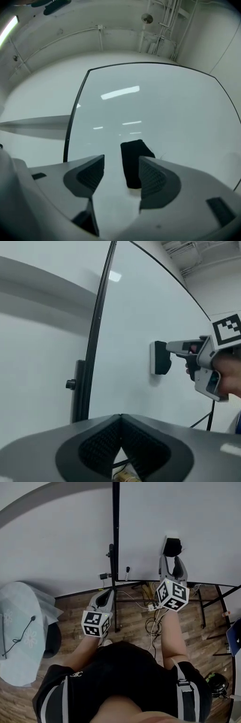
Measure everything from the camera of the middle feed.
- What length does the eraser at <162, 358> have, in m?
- 0.114 m.
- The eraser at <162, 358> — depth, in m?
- Its depth is about 0.367 m.
